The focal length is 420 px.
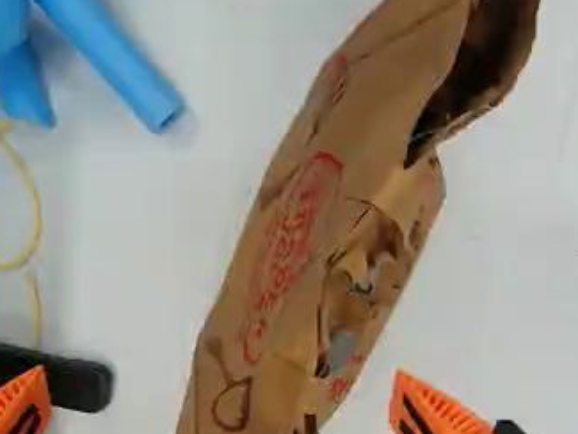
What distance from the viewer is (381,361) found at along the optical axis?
519mm

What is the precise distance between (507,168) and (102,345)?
22.04 inches

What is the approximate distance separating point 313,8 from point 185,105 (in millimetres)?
190

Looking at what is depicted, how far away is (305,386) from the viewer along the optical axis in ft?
0.707

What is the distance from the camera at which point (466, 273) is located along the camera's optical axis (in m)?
0.519

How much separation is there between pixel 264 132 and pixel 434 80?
359mm

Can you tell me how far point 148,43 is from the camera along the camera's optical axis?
0.583 metres

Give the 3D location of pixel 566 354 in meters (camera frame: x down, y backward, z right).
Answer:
(0.156, -0.500, 0.305)

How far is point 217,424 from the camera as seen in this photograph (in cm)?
27.5

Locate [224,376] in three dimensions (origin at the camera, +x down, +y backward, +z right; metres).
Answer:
(0.139, -0.351, -0.055)

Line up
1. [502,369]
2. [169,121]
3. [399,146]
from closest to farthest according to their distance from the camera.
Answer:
[399,146] < [502,369] < [169,121]

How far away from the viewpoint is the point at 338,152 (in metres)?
0.307

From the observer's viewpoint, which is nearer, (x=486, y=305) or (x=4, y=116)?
(x=486, y=305)

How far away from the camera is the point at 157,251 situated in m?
0.563

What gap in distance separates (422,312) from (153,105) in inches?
15.93

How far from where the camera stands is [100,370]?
54.0 cm

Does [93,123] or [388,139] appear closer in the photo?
[388,139]

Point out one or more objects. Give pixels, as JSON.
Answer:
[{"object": "crumpled bag", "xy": [285, 258]}]
